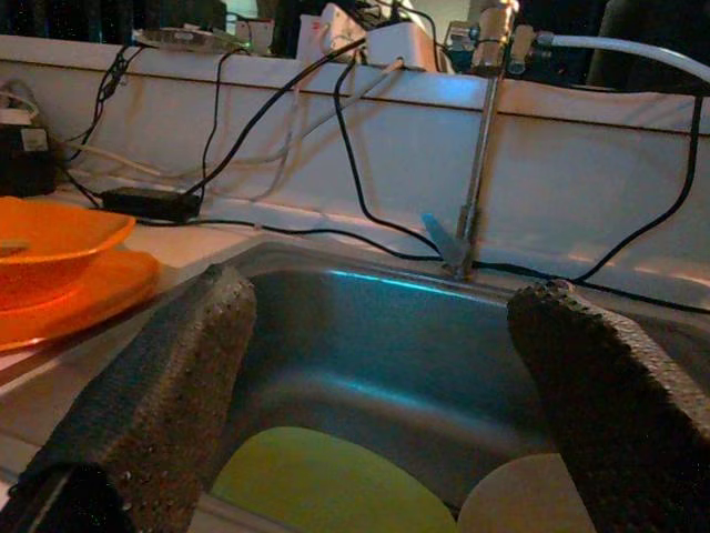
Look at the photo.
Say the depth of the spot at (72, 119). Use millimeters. 717 millimeters.
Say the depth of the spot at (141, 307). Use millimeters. 393 millimeters.
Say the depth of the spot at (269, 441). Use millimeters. 465 millimeters.
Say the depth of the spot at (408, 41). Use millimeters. 503 millimeters.
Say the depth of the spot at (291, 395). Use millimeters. 551 millimeters.
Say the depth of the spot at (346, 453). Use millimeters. 472 millimeters.
